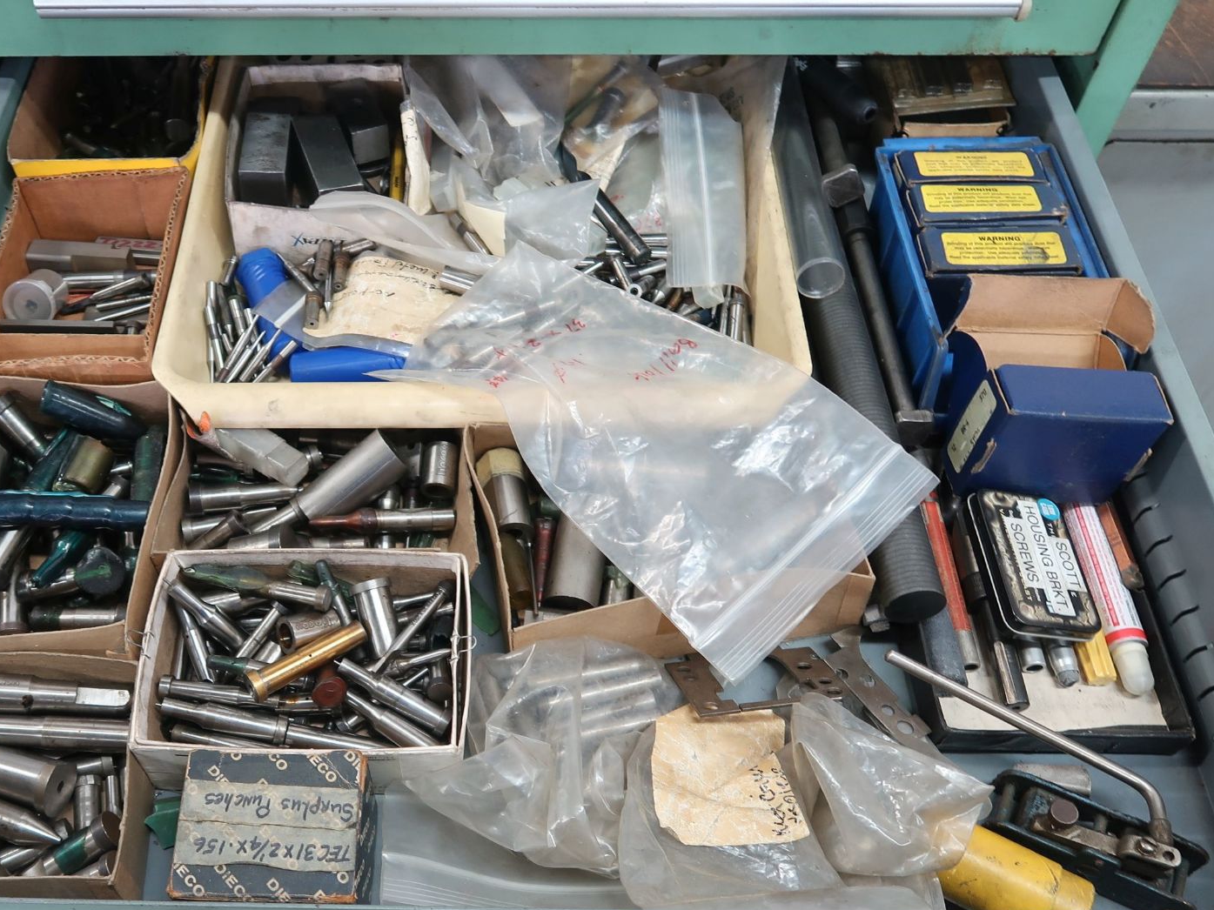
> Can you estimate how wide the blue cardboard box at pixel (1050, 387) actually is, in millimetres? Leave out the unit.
105
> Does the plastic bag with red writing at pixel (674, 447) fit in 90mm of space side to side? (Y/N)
N
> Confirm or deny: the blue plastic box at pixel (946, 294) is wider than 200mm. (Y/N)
N
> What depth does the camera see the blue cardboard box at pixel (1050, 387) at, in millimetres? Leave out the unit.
574
